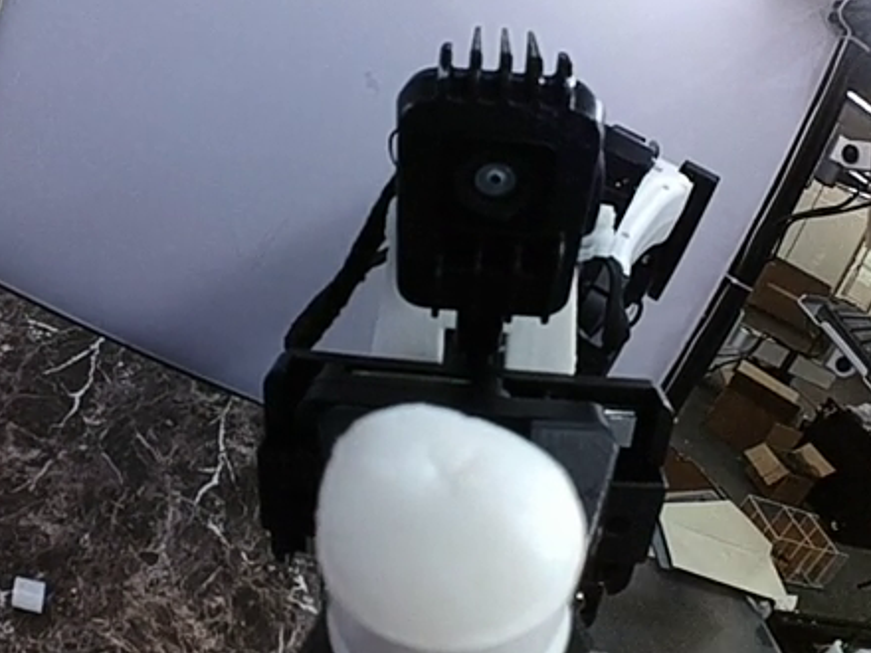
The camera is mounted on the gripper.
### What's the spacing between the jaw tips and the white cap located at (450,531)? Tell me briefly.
Close to 0.042 meters.

